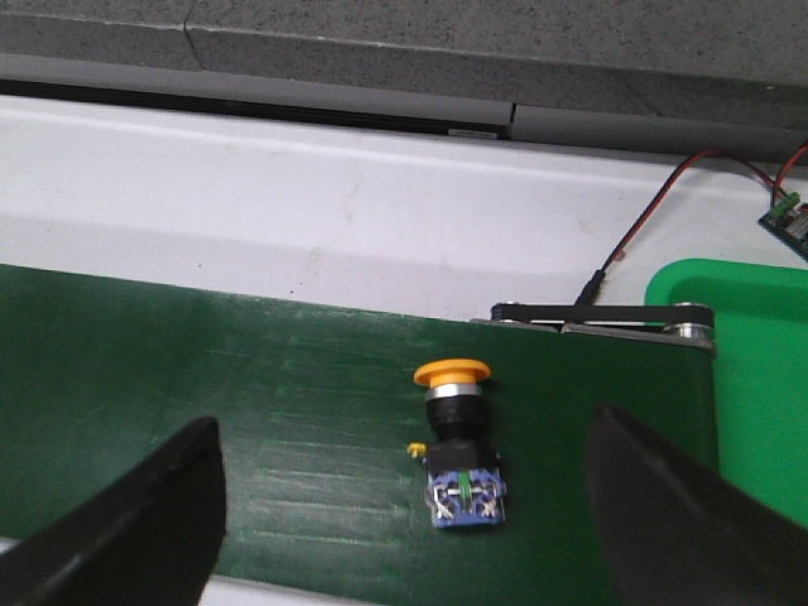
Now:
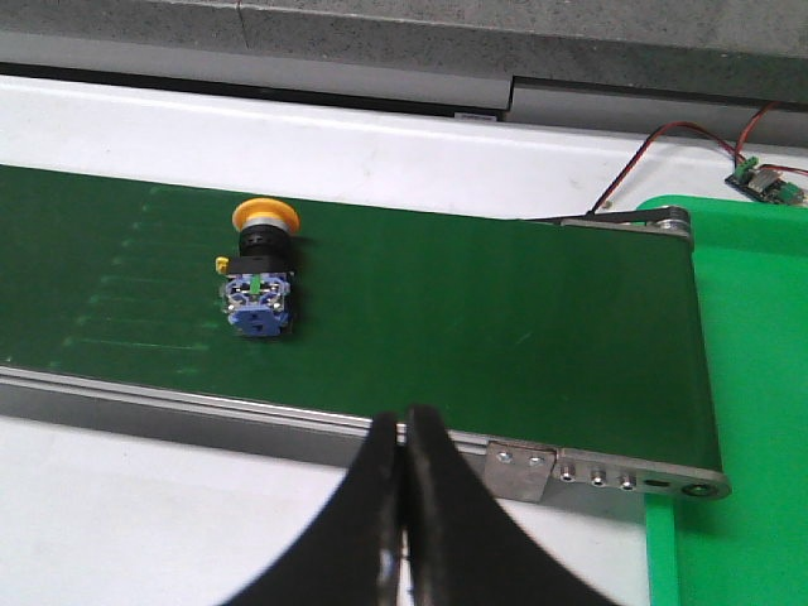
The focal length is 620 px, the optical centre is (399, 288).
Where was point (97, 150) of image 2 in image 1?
[45, 192]
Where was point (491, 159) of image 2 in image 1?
[490, 194]
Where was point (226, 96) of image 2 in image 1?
[187, 112]
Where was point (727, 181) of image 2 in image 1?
[762, 221]
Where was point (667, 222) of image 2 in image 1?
[687, 327]
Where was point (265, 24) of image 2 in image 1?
[219, 47]
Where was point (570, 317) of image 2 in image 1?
[571, 464]
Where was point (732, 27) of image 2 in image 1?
[782, 45]
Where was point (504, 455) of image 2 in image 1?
out of view
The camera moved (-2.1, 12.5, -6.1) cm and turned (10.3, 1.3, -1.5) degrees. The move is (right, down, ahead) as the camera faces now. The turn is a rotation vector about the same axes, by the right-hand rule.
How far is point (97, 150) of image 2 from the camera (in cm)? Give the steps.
Match in image 1: (45, 192)
Lens distortion: small
With the camera's turn undone = (45, 192) rotated by (-10.3, -1.3, 1.5) degrees = (32, 294)
Disparity in y = 294 - 150 = 144 px
Pixels from centre = 294 - 288 = 6 px
Depth = (focal length · move down - pixels from centre · move ahead) / disparity = (620 · 12.5 - 6 · (-6.1)) / 144 = (7750 - (-36.6)) / 144 = 7786.6 / 144 = 54.1 cm
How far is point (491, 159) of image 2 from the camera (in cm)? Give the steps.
Match in image 1: (490, 194)
Lens distortion: small
With the camera's turn undone = (490, 194) rotated by (-10.3, -1.3, 1.5) degrees = (476, 308)
Disparity in y = 308 - 159 = 149 px
Pixels from centre = 308 - 288 = 20 px
Depth = (focal length · move down - pixels from centre · move ahead) / disparity = (620 · 12.5 - 20 · (-6.1)) / 149 = (7750 - (-122)) / 149 = 7872 / 149 = 52.8 cm
